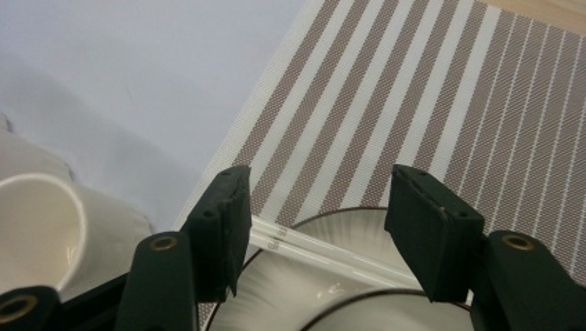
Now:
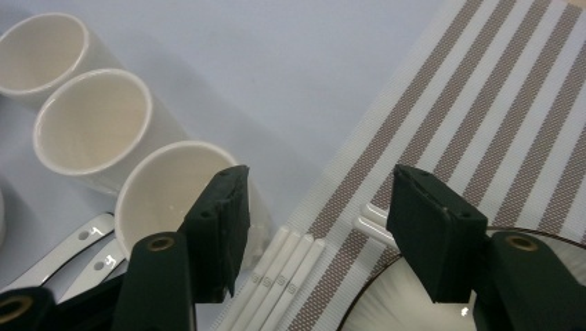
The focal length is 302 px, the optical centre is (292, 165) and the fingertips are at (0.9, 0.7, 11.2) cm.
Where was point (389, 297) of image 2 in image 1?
[262, 287]
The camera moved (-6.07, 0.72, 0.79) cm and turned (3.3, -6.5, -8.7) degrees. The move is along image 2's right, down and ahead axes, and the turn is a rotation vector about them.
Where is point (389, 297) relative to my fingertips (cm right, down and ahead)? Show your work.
Match in image 1: (262, 287)
Lens distortion: small
Corrected for the turn = (262, 287) rotated by (-3.3, 6.5, 8.7) degrees = (276, 303)
Parallax in x = 276 − 389 = -113 px
Pixels from centre = 276 − 292 = -16 px
Depth = (focal length × move right − pixels from centre × move ahead) ÷ parallax = (302 × (-6.07) − (-16) × 0.79) ÷ (-113) = (-1833.14 − (-12.64)) ÷ (-113) = -1820.5 ÷ (-113) = 16.1 cm
Right of the camera = (x − centre x) × depth ÷ focal length = (389 − 292) × 16.1 ÷ 302 = 5.2 cm
Down from the camera = (y − centre y) × depth ÷ focal length = (297 − 165) × 16.1 ÷ 302 = 7.0 cm
From the fingertips = (right, down, depth) − fingertips = (5.2, 7.0, 16.1) − (0.9, 0.7, 11.2) = (4.3, 6.3, 4.9) cm
Between the fingers? no
